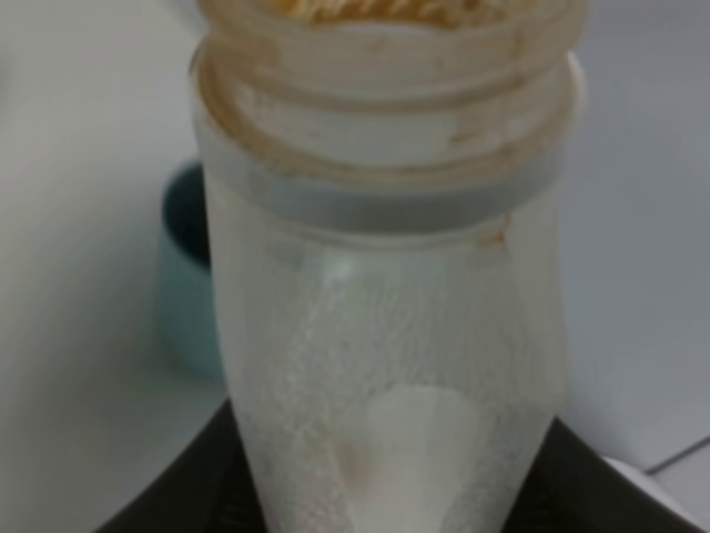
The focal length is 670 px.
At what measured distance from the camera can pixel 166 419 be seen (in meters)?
0.329

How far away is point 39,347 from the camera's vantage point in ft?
1.083

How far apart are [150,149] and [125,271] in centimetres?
9.8

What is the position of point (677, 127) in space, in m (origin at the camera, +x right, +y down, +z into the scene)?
(0.176, -0.078, 0.366)

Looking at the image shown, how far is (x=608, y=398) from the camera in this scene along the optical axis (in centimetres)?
39.1

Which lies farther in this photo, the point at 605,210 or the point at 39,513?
the point at 605,210

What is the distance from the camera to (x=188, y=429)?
330 mm

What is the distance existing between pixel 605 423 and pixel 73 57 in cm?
41.4

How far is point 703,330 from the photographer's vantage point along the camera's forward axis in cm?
37.1

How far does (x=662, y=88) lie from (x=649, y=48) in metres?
0.025

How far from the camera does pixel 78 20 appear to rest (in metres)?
0.479

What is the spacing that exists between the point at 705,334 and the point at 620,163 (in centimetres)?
10.5

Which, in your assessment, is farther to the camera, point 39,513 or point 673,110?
point 673,110

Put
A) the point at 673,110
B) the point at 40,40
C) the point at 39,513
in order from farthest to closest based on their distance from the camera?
the point at 40,40 → the point at 673,110 → the point at 39,513

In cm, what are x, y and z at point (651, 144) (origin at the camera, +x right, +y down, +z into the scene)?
(16.5, -6.9, 37.2)

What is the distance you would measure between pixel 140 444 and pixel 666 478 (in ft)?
0.947

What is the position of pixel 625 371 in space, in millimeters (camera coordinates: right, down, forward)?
(156, 58, 387)

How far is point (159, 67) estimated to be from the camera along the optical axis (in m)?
0.480

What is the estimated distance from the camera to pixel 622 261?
1.265ft

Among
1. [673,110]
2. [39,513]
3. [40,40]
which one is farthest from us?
[40,40]

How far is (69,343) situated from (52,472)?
0.213ft

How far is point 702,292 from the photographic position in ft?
1.214

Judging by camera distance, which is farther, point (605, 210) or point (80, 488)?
point (605, 210)
